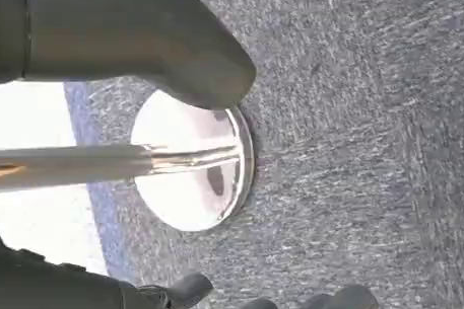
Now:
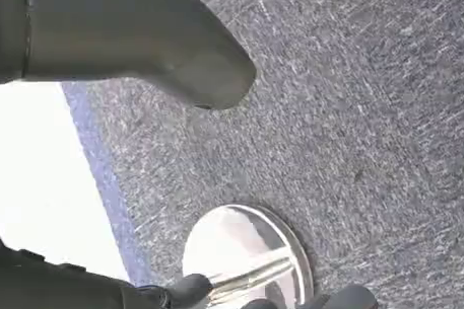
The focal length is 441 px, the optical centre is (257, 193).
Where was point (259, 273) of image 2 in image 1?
[204, 154]
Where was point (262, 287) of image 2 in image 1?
[205, 168]
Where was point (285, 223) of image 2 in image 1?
[238, 109]
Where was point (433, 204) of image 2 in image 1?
[377, 107]
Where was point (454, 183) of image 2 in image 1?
[400, 89]
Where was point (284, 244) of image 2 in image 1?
[234, 132]
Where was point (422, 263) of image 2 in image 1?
[356, 162]
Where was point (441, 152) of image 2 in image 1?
[396, 57]
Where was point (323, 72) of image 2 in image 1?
out of view
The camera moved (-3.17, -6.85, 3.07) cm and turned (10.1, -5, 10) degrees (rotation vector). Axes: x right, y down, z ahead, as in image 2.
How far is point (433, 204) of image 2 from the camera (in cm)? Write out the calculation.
In image 1: (377, 107)
Lens distortion: small
With the camera's turn undone = (377, 107) rotated by (-10.1, 5, -10) degrees = (406, 161)
Parallax in y = 161 - 204 = -43 px
Pixels from centre = 161 - 193 = -32 px
Depth = (focal length * move down - pixels from centre * move ahead) / parallax = (441 * (-6.85) - (-32) * 3.07) / (-43) = (-3020.85 - (-98.24)) / (-43) = -2922.61 / (-43) = 68.0 cm
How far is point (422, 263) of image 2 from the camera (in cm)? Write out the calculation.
In image 1: (356, 162)
Lens distortion: small
With the camera's turn undone = (356, 162) rotated by (-10.1, 5, -10) degrees = (397, 219)
Parallax in y = 219 - 263 = -44 px
Pixels from centre = 219 - 193 = 26 px
Depth = (focal length * move down - pixels from centre * move ahead) / parallax = (441 * (-6.85) - 26 * 3.07) / (-44) = (-3020.85 - 79.82) / (-44) = -3100.67 / (-44) = 70.5 cm
